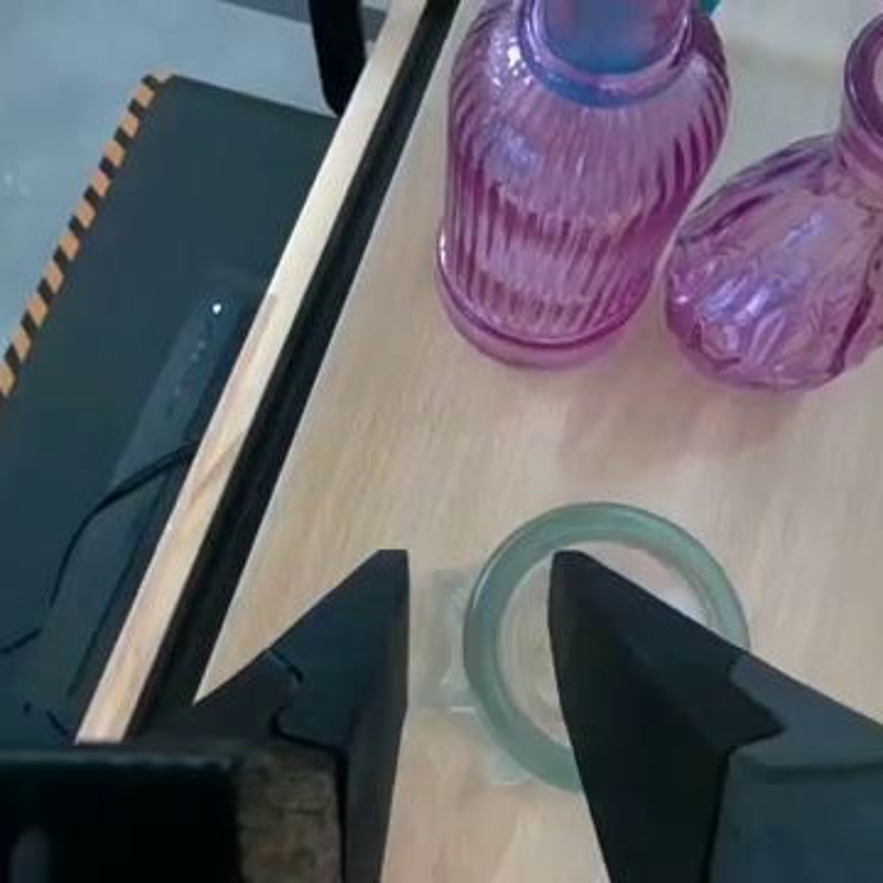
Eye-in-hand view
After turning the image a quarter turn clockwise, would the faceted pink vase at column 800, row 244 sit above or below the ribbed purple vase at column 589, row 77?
Below
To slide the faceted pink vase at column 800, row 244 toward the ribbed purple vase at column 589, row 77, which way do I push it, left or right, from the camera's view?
Left
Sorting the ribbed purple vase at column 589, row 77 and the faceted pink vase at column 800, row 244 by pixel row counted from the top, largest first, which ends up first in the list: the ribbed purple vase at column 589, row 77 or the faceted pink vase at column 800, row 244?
The faceted pink vase
